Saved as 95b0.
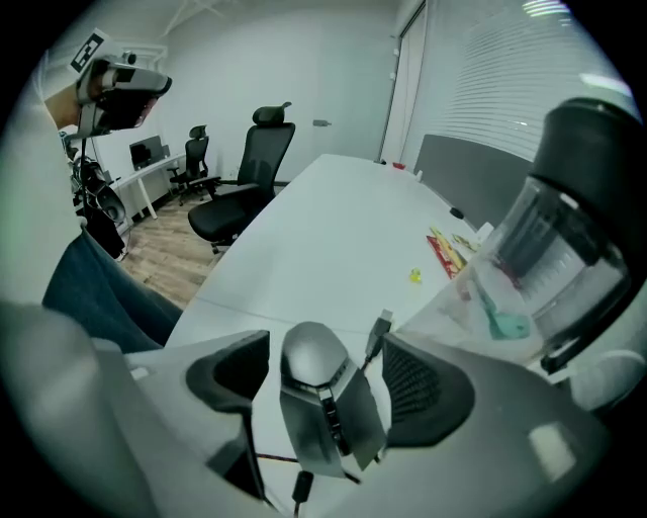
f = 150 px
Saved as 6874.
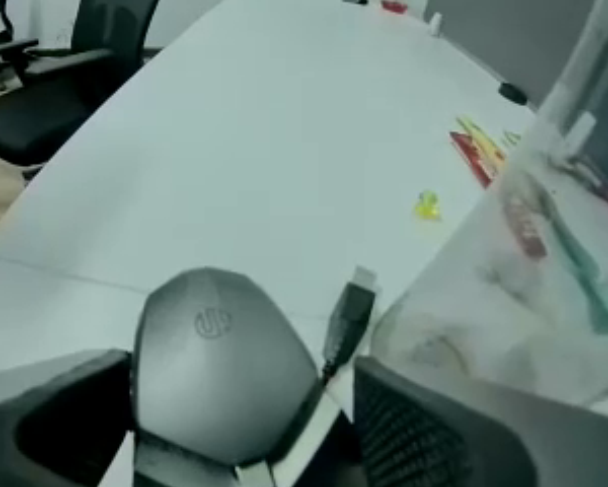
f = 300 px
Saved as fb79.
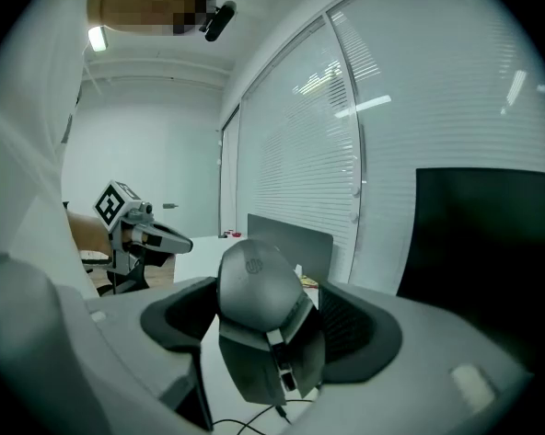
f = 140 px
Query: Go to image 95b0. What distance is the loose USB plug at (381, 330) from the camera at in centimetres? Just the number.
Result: 13.8
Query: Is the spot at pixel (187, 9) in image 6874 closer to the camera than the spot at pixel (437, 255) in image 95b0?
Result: No.
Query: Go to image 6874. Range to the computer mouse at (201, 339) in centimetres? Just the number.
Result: 7.7
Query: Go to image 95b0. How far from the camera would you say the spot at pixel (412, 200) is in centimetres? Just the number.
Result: 45.9
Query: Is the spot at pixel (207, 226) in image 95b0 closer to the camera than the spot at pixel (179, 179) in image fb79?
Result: Yes.
